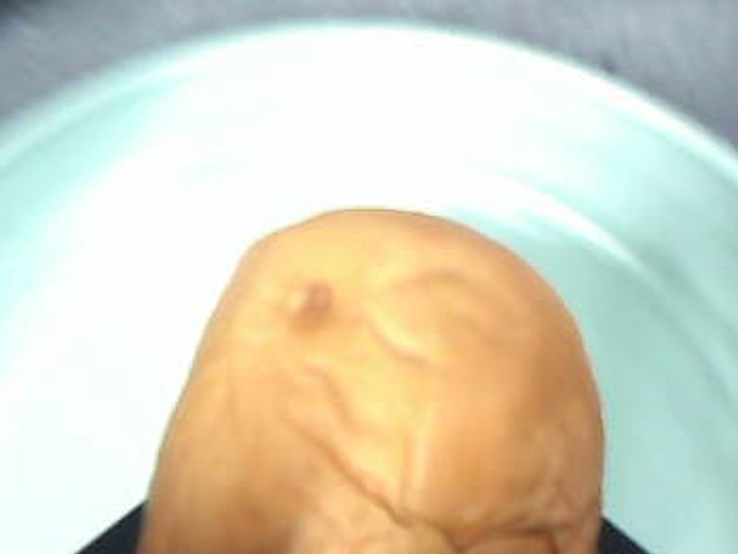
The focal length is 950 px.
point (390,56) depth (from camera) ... 17.4 cm.
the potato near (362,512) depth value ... 8.6 cm.
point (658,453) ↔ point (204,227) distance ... 9.4 cm.
